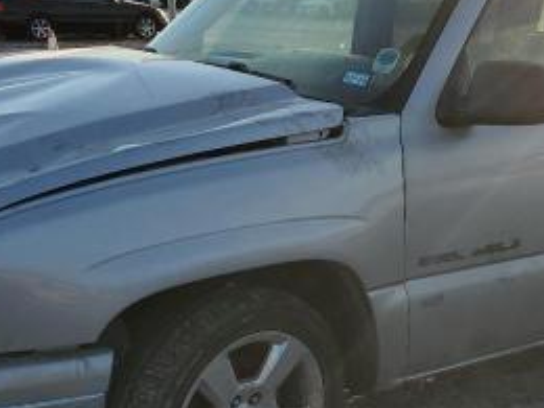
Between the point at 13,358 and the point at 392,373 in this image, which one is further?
the point at 392,373

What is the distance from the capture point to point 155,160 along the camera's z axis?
308 cm

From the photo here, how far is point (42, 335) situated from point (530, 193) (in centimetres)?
171

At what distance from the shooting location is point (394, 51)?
3.71 meters

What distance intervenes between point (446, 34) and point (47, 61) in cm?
142

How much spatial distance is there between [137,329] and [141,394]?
192 millimetres

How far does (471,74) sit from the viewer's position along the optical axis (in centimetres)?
365

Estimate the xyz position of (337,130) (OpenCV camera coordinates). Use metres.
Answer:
(0.20, -0.22, 3.41)

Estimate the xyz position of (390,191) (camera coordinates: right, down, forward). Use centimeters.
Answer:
(36, -4, 344)

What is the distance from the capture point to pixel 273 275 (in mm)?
3357

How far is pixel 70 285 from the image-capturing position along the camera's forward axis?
2.90 m

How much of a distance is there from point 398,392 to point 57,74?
1844mm

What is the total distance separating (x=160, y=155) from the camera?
10.2 ft

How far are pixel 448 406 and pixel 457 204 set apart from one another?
1.15 m

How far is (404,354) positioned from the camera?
360cm

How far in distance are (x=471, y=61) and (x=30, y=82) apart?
1427mm

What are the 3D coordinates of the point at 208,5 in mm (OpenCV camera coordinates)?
(-246, -778, 4567)

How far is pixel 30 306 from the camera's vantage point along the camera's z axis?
9.46ft

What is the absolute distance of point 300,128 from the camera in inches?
131

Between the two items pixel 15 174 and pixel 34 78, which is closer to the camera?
pixel 15 174
